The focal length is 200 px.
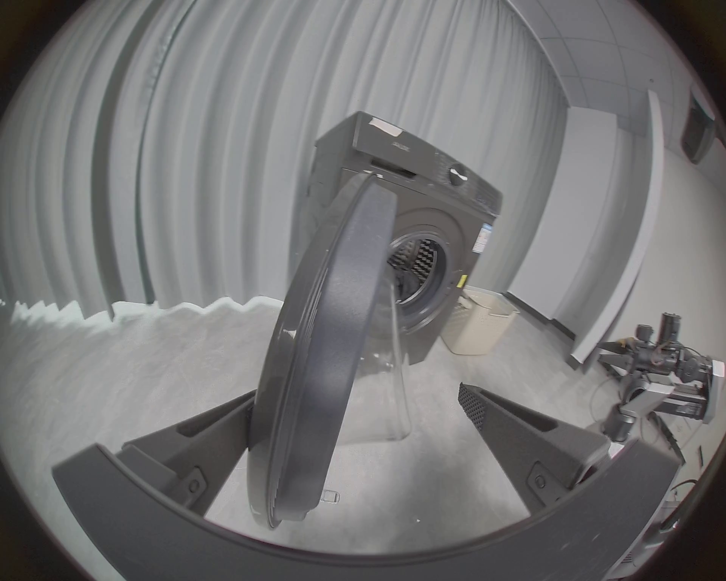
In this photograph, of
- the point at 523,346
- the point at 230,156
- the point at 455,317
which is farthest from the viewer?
the point at 523,346

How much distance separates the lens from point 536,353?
1.279 m

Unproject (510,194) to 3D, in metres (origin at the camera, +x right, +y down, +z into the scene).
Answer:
(1.356, -0.866, 1.406)

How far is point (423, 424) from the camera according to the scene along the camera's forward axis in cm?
64.8

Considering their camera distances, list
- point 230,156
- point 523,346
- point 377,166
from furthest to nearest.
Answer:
point 523,346 > point 230,156 > point 377,166

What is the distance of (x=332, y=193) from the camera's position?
0.395 m

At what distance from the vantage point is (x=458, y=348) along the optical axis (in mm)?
1044

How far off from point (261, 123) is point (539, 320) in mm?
3234

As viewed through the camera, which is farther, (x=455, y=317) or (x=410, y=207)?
(x=455, y=317)

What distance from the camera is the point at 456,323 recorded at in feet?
3.509

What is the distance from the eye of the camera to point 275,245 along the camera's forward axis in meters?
0.915

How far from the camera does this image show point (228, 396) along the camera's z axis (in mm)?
552

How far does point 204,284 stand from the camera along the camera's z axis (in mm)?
819

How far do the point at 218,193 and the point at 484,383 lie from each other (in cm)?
160.3

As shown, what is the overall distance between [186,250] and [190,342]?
413mm

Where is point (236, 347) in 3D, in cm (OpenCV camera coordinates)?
(-53.9, 24.7, 75.0)

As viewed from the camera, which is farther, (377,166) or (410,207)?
(410,207)

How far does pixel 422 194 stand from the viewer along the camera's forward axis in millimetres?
446

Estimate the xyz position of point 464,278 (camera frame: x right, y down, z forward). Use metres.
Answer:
(0.401, -0.045, 0.707)

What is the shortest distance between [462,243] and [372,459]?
76.7cm

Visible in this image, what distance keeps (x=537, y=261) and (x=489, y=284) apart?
0.822 meters

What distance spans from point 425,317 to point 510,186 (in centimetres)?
161.0

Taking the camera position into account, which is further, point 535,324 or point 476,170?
point 535,324
